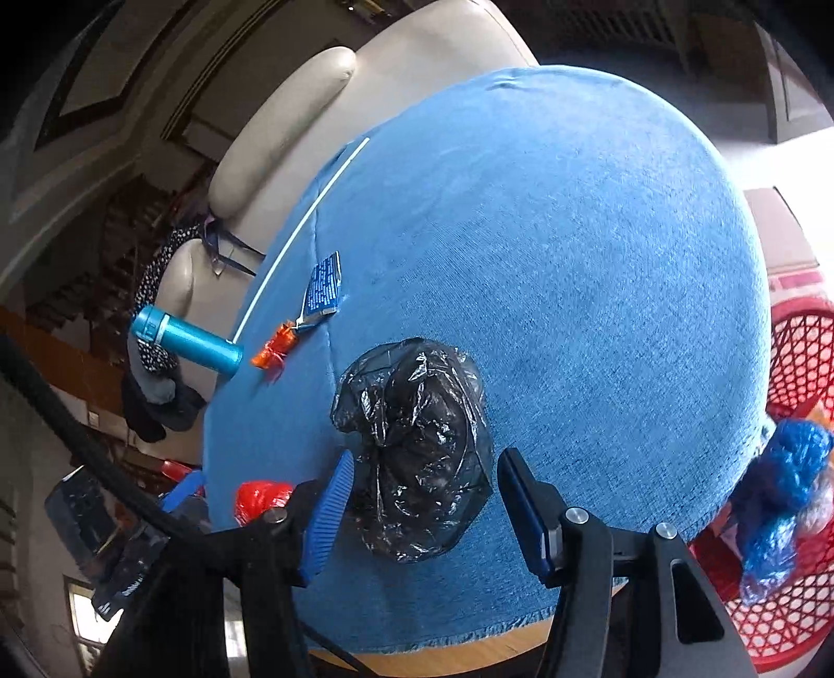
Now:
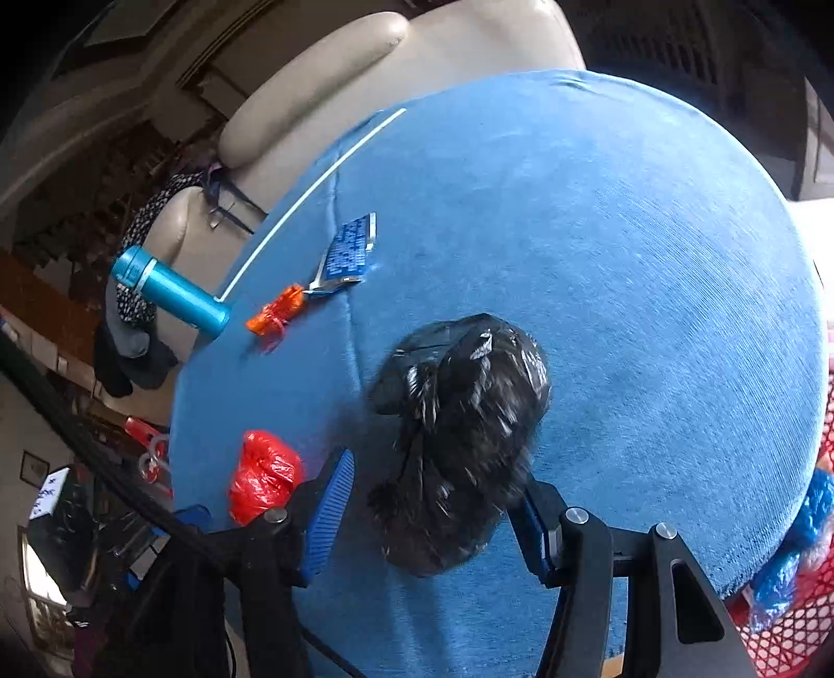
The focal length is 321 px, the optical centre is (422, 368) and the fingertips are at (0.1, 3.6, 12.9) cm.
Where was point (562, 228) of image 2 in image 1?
[481, 236]
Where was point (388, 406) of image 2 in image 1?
[348, 426]
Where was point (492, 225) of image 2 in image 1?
[428, 244]
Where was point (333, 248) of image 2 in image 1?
[310, 287]
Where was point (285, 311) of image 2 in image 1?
[281, 345]
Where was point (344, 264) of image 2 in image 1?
[320, 299]
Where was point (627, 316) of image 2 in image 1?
[531, 305]
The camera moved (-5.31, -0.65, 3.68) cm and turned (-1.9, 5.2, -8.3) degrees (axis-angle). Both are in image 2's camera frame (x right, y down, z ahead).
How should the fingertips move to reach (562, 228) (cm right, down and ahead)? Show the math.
Match in image 1: (481, 236)
Lens distortion: too large to triangulate
Estimated depth ≈ 17.8 cm
Right of the camera ≈ 9.0 cm
Down from the camera ≈ -9.0 cm
Offset = (right, down, depth) − fingertips = (9.0, -9.0, 17.8) − (0.1, 3.6, 12.9) = (8.9, -12.6, 4.9) cm
Between the fingers? no
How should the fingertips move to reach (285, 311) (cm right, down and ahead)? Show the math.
Match in image 1: (281, 345)
Lens distortion: small
Without the rotation = (281, 345) rotated by (1.9, -5.2, 8.3) degrees = (250, 310)
Shift in x = 250 − 285 = -35 px
Pixels from centre = 250 − 422 = -172 px
Depth = (focal length × move right − pixels from centre × move ahead) ÷ shift = (321 × (-5.31) − (-172) × 3.68) ÷ (-35) = (-1704.51 − (-632.96)) ÷ (-35) = -1071.55 ÷ (-35) = 30.6 cm
Right of the camera ≈ -14.1 cm
Down from the camera ≈ -5.9 cm
Offset = (right, down, depth) − fingertips = (-14.1, -5.9, 30.6) − (0.1, 3.6, 12.9) = (-14.2, -9.5, 17.7) cm
Between the fingers? no
